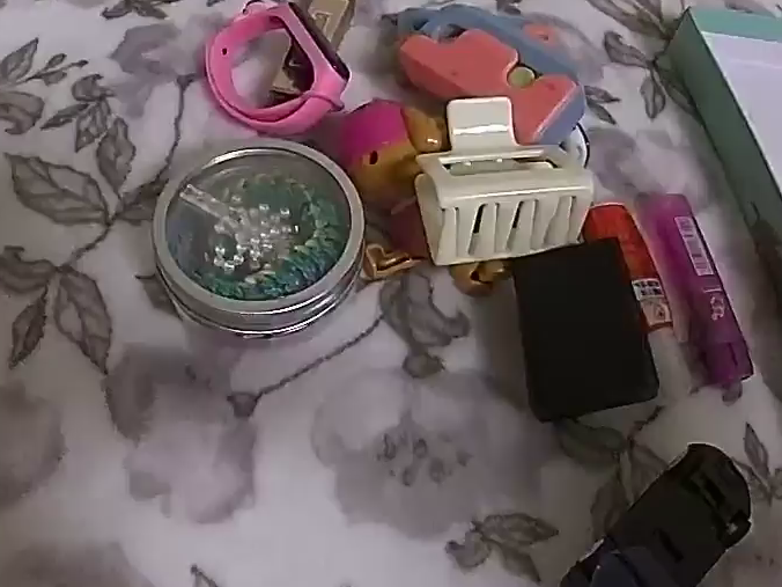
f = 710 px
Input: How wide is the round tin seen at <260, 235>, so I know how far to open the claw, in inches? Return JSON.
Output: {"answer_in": 2.7}
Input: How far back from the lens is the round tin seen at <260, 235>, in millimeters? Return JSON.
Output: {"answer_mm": 231}
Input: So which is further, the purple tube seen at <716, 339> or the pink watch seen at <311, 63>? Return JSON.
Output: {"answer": "pink watch"}
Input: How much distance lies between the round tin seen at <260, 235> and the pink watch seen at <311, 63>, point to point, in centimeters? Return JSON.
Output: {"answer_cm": 8.8}
